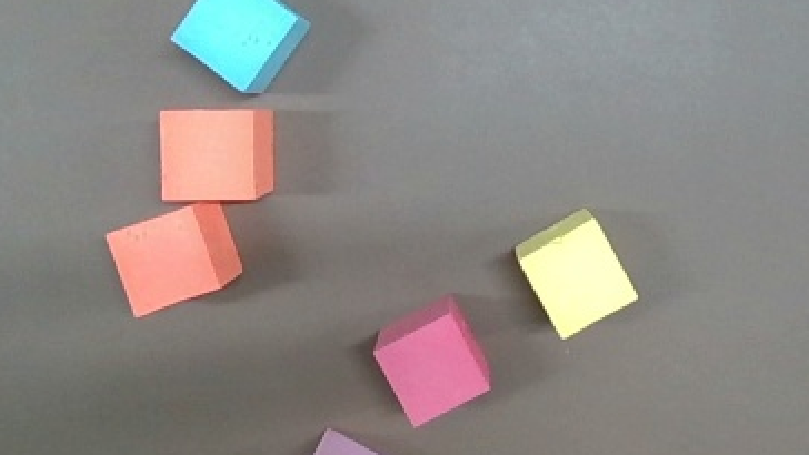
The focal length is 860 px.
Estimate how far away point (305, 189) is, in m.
0.625
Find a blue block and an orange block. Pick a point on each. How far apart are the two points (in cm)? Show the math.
Blue block: pixel (241, 32), depth ~ 55.7 cm
Orange block: pixel (176, 258), depth ~ 56.1 cm
Difference across the image ~ 15.4 cm
Depth difference = 56.1 - 55.7 = 0.4 cm
Straight-line distance = sqrt(difference across the image**2 + depth difference**2) = sqrt(15.4**2 + 0.4**2) = 15.4 cm
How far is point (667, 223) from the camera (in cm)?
63.0
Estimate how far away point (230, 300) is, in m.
0.631
